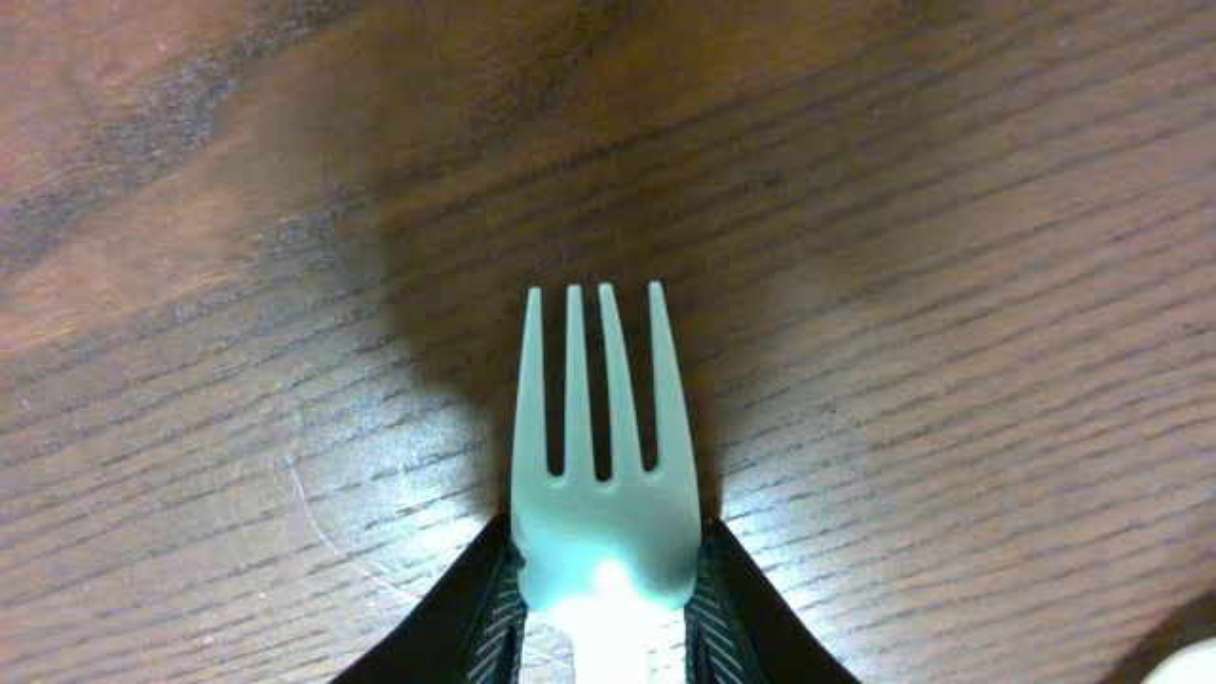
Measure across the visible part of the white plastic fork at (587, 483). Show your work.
Actual size ≈ 2.6 cm
Edges: (512, 486), (697, 481)
Size in pixels = √((697 − 512)² + (486 − 481)²) = 185 px
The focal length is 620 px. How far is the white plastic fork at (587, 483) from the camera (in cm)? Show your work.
Distance from the camera = focal length × actual size ÷ size in pixels = 620 × 2.6 ÷ 185 = 8.7 cm
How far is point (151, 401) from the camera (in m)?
0.088
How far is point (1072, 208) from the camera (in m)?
0.075
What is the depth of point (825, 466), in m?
0.090
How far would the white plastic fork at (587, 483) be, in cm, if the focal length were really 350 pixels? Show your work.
Distance from the camera = focal length × actual size ÷ size in pixels = 350 × 2.6 ÷ 185 = 4.9 cm
